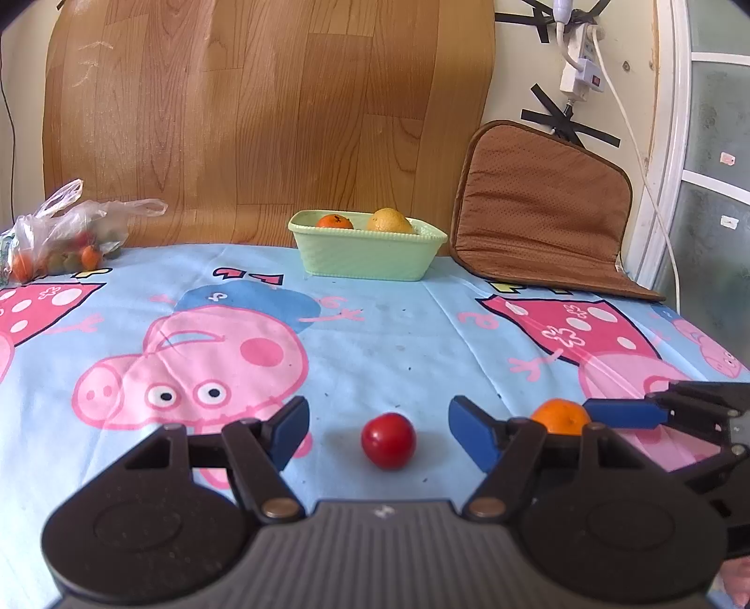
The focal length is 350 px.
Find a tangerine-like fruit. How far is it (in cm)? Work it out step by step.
Pixel: (333, 221)
Edges: (318, 220), (351, 222)
Apparent size = √((351 - 318)² + (222 - 220)²) = 33 px
True size ≈ 3.3 cm
Distance = focal length × true size / apparent size = 350 × 3.3 / 33 = 35.0 cm
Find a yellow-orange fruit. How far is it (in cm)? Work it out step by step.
Pixel: (388, 221)
Edges: (368, 218), (409, 222)
Apparent size = √((409 - 368)² + (222 - 218)²) = 41 px
True size ≈ 5.3 cm
Distance = focal length × true size / apparent size = 350 × 5.3 / 41 = 45.2 cm
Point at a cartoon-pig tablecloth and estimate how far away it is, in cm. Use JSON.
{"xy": [384, 328], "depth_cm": 27.2}
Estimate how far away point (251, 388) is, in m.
0.190
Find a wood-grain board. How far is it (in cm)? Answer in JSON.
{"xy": [262, 103], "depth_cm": 39.3}
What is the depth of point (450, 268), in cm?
44.7
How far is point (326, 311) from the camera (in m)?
0.286
